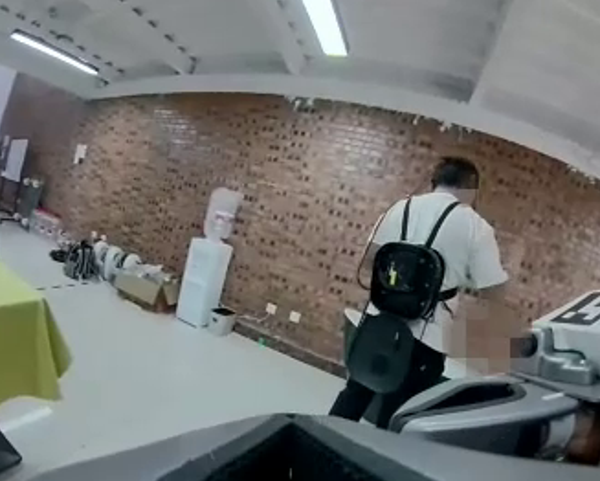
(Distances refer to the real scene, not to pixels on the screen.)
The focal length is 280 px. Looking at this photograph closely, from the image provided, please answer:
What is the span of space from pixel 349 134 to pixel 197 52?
7.121 feet

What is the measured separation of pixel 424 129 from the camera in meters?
2.320

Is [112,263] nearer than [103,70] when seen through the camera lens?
Yes

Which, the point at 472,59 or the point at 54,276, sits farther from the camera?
the point at 54,276

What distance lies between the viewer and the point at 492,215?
2094 mm

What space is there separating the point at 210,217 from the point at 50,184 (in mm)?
3957

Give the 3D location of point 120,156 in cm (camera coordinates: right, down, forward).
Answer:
(-243.9, -122.0, 338.5)

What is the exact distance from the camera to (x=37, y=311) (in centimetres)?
60.5

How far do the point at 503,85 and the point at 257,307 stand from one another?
2.992 meters

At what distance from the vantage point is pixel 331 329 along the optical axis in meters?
2.393

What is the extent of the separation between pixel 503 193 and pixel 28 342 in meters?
3.025

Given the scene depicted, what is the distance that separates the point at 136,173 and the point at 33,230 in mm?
2663

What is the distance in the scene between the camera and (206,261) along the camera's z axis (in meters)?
2.486

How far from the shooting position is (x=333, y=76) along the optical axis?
259.1 cm

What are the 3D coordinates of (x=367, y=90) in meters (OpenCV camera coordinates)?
(0.636, -1.413, 2.481)

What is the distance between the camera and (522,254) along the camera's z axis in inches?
78.42

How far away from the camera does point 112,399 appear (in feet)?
3.893

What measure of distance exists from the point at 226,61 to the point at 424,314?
3.386 metres

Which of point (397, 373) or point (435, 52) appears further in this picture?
point (435, 52)

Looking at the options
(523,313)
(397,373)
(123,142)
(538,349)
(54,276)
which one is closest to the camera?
(538,349)

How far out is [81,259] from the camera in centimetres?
264.3

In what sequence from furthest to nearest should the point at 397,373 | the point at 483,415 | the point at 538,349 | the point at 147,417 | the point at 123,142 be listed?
1. the point at 123,142
2. the point at 147,417
3. the point at 397,373
4. the point at 538,349
5. the point at 483,415

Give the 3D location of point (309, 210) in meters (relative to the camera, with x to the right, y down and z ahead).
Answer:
(0.084, -0.280, 2.554)
